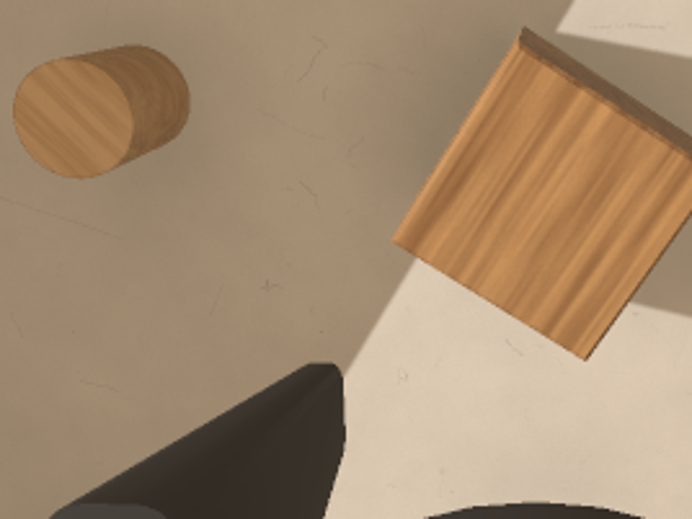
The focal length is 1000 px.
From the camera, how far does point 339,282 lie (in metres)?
0.326

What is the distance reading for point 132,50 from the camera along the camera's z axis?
30.5cm

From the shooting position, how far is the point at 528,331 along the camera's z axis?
0.318 metres

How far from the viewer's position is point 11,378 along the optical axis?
0.358 m

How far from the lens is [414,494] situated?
34.3 centimetres

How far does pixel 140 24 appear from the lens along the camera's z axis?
31.4cm

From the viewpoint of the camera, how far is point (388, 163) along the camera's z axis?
31.2 centimetres

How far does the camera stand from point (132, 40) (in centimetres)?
31.6

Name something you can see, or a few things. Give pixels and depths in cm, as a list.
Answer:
- block (556,197): 24.4 cm
